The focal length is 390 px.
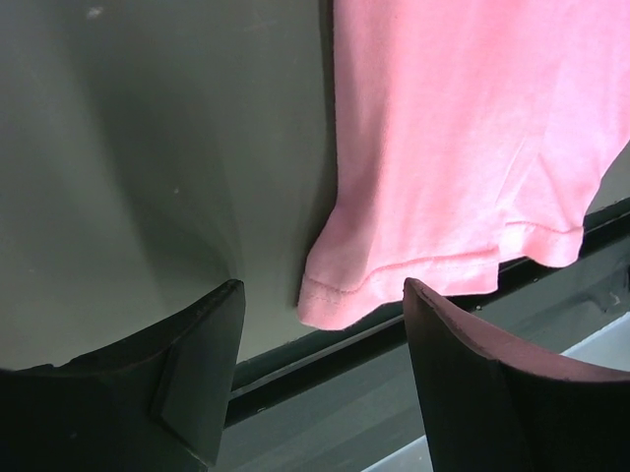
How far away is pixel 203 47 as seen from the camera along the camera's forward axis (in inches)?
4.17

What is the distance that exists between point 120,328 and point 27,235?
4.7 centimetres

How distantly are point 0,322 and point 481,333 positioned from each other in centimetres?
14.1

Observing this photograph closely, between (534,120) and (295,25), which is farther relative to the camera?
(534,120)

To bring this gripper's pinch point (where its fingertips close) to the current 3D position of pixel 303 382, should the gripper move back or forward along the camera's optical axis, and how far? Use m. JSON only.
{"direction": "forward", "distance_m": 0.062}

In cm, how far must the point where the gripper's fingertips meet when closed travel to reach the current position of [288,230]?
2.5

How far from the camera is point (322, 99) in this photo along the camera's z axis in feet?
0.43

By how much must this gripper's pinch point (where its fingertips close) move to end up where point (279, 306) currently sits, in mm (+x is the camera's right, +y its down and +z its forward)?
(-19, 12, 20)

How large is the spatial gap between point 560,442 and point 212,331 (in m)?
0.08

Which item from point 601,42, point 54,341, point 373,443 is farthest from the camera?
point 373,443

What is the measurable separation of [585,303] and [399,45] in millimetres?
303

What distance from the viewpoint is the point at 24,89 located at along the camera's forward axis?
3.67 inches

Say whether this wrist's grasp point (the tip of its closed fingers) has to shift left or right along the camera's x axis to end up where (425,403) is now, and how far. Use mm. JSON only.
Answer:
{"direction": "right", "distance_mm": 31}

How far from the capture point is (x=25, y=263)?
0.11 meters

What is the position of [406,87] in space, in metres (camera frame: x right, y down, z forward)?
(0.030, -0.053, 0.135)

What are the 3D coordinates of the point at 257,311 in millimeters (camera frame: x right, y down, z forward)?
(-27, 32, 165)

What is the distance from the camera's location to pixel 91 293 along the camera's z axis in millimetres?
127

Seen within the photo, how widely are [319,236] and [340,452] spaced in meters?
0.18

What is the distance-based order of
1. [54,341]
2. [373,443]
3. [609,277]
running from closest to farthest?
[54,341] → [373,443] → [609,277]

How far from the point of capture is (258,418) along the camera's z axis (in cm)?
20.3

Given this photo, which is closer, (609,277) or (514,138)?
(514,138)

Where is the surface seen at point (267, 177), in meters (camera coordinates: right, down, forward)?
(-0.019, -0.021, 0.135)

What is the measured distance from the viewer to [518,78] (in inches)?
6.27

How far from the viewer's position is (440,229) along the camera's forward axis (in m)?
0.18

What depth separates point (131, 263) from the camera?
12.8 cm

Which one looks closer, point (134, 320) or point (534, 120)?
point (134, 320)

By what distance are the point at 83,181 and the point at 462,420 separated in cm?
11.7
